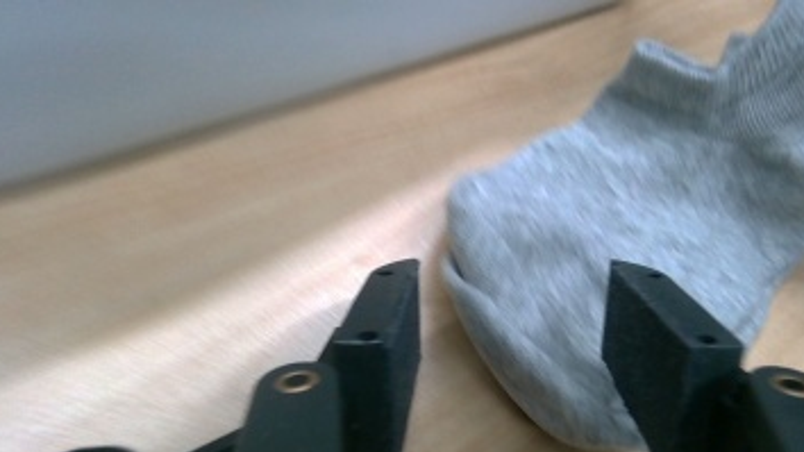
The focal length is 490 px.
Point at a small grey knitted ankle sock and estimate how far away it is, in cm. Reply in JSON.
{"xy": [675, 191], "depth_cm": 14.2}
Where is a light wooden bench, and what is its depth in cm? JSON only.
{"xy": [214, 260], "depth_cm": 11.2}
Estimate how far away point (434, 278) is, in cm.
11.4
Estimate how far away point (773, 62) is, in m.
0.121
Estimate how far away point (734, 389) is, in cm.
6.7
